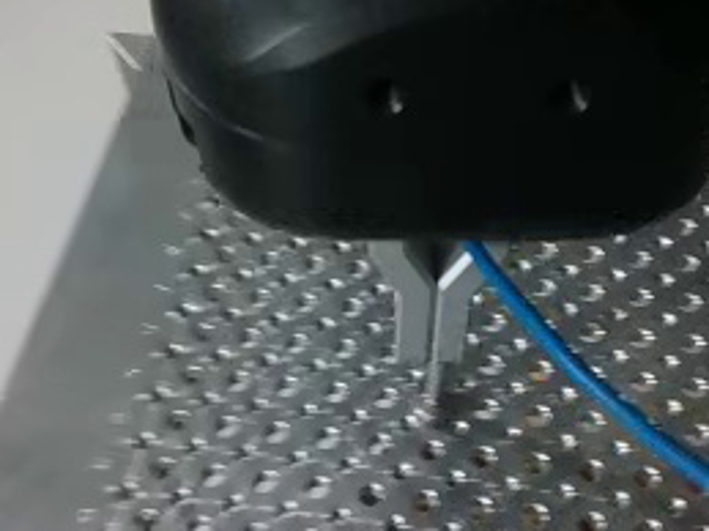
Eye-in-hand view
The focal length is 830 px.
proximity winner point 47,45 vs point 299,354	point 299,354
dist point 370,444 to point 376,510	3 cm
distance camera to point 384,395	33 cm
estimated 3D distance, point 47,45 to point 299,354	27 cm
point 165,187 z distance from camera	39 cm
